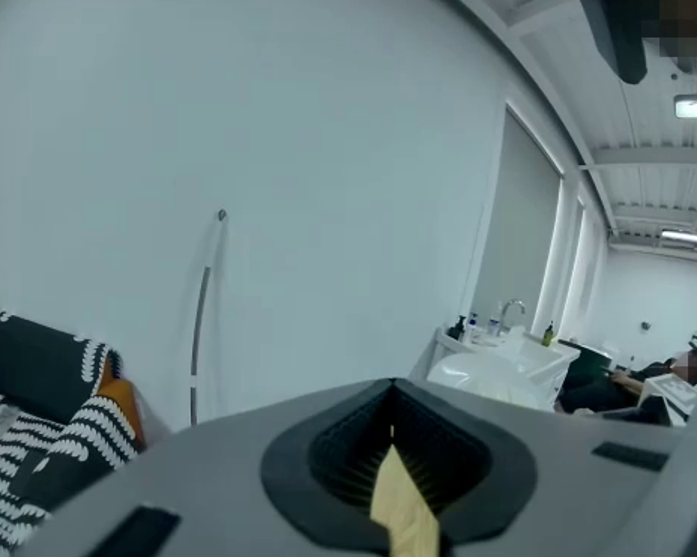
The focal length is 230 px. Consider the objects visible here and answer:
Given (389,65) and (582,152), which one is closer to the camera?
(389,65)

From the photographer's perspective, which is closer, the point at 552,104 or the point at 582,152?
the point at 552,104

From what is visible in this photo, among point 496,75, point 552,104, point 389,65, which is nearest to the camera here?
point 389,65

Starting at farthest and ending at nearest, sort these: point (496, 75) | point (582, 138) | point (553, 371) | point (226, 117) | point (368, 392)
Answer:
point (582, 138)
point (496, 75)
point (553, 371)
point (226, 117)
point (368, 392)

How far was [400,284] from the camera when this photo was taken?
0.97 m

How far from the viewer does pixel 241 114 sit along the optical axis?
0.62 m

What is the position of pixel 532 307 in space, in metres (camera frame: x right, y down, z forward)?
(1.919, 0.324, 1.901)

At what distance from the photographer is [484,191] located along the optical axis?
1087 mm

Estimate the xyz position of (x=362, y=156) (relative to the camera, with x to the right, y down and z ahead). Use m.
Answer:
(0.042, -0.462, 0.800)

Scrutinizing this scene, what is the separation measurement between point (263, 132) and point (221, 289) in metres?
0.52

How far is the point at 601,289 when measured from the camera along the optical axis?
288.9 cm

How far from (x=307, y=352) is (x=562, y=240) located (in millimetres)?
2910

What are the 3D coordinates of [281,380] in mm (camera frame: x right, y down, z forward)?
(-263, 387, 837)

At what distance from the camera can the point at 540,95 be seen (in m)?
1.22

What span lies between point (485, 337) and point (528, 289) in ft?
3.52

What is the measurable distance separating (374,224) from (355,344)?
499mm

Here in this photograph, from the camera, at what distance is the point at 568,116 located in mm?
1137

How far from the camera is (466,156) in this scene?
3.263 ft

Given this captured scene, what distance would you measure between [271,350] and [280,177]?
0.59m

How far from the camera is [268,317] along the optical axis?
2.572ft

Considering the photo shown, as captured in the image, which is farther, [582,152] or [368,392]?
[582,152]

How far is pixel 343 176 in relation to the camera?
78.9 centimetres

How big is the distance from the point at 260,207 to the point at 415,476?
30.30 inches
